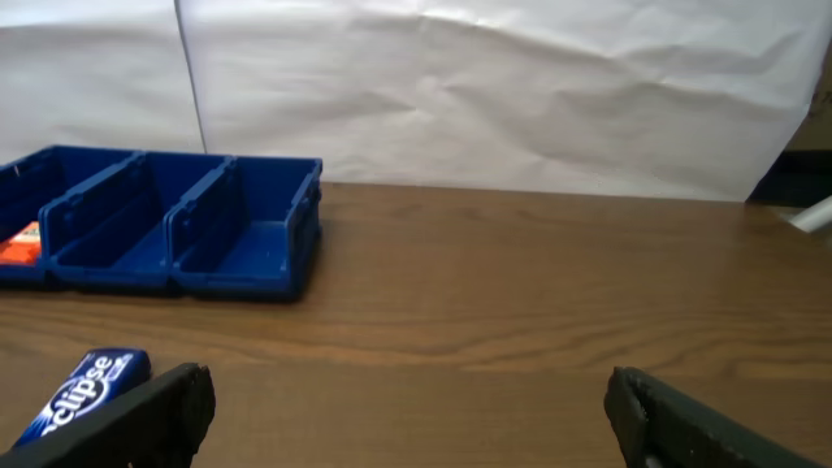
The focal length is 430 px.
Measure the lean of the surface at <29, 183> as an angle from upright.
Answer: Around 2°
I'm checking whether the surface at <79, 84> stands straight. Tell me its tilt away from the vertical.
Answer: Around 3°
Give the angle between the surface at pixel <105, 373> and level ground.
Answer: Around 4°
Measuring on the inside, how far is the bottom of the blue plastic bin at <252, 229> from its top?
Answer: Around 7.9 cm
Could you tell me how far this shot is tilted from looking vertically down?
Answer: Around 60°
